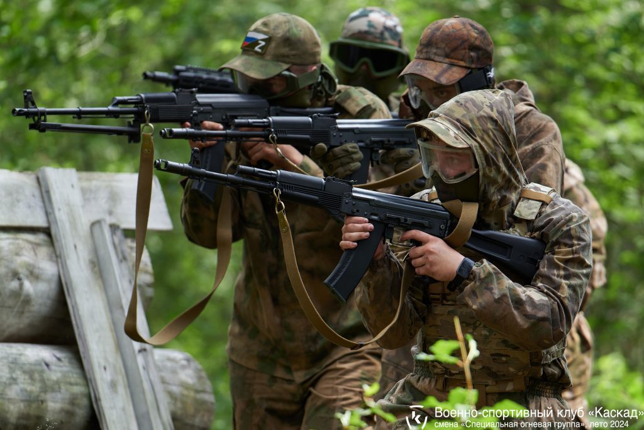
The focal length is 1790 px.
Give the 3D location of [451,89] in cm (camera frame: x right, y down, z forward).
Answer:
(74, -72, 1029)

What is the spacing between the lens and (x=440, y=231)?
26.9ft

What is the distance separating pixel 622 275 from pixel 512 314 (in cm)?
1628

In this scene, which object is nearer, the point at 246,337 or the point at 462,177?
the point at 462,177

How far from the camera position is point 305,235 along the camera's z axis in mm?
10906

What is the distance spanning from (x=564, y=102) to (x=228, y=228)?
12.9 m

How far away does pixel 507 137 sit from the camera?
8187 mm

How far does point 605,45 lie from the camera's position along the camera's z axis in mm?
21359

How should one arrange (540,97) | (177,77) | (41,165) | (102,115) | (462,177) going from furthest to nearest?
(540,97) → (41,165) → (177,77) → (102,115) → (462,177)

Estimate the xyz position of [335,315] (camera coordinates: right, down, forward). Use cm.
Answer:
(8, 62, 1097)

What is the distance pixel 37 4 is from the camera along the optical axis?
2000cm

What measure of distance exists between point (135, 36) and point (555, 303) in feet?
52.6

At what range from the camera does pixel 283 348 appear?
10977mm

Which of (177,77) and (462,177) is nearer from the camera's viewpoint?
(462,177)

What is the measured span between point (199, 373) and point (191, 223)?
1557 millimetres

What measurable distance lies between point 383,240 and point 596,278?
245 inches

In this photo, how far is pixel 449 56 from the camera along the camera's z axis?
1024 centimetres

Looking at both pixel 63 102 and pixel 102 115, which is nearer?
pixel 102 115

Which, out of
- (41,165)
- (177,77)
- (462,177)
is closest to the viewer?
(462,177)

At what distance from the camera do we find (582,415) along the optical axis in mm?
8391

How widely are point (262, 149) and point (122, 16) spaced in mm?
10984

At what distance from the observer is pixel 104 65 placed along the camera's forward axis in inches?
860

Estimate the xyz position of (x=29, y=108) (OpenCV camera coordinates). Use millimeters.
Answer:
(-1680, -613, 10266)
